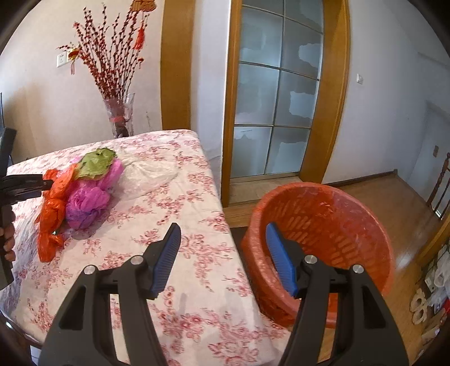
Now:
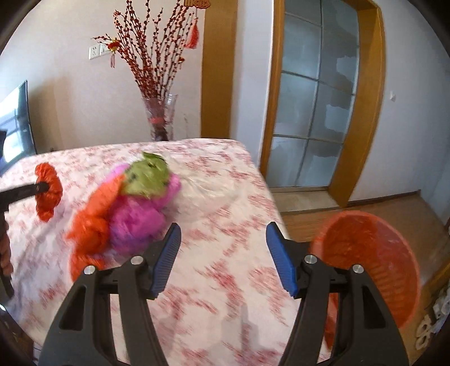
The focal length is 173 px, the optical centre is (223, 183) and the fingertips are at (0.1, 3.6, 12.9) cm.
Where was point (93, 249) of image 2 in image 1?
[53, 227]
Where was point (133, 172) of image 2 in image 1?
[84, 161]
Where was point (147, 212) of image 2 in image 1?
[92, 189]
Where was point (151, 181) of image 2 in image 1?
[96, 165]
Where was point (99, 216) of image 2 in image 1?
[58, 198]
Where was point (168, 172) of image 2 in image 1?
[112, 158]
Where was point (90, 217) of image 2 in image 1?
[51, 199]
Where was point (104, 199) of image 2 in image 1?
[61, 184]
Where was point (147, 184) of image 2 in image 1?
[93, 168]
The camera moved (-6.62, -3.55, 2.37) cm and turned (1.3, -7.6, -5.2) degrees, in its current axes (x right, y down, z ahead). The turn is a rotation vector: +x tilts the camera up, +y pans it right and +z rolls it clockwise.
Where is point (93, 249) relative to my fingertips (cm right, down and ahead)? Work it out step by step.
Same point in image 1: (53, 227)
Lens distortion: too large to triangulate
Depth: about 14.9 cm
Right of the camera: about -15.3 cm
Down from the camera: about 7.7 cm
From the fingertips = (right, down, depth) - fingertips = (-15.3, 7.7, 14.9) - (0.1, 3.6, 12.9) = (-15.4, 4.1, 2.0) cm
Would the fingertips close on that exact spot? no
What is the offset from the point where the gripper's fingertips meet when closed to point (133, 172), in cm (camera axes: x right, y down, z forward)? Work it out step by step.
Same point in image 1: (84, 161)
Lens distortion: too large to triangulate
Depth: about 21.7 cm
Right of the camera: about -12.5 cm
Down from the camera: about -1.5 cm
From the fingertips = (right, down, depth) - fingertips = (-12.5, -1.5, 21.7) - (0.1, 3.6, 12.9) = (-12.6, -5.1, 8.8) cm
Would the fingertips close on that exact spot? no
